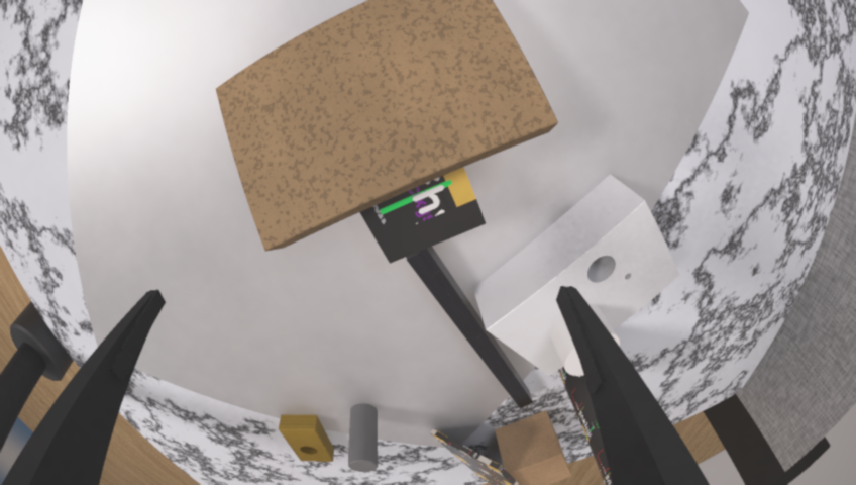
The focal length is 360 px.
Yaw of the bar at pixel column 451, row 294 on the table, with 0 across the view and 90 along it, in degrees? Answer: 60°
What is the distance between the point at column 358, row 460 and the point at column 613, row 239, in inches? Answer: 9 inches
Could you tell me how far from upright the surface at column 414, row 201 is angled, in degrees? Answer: 90°
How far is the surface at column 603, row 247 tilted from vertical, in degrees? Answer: 89°
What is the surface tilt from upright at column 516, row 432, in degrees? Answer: 0°
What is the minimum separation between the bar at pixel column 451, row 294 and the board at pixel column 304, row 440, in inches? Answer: 7 inches
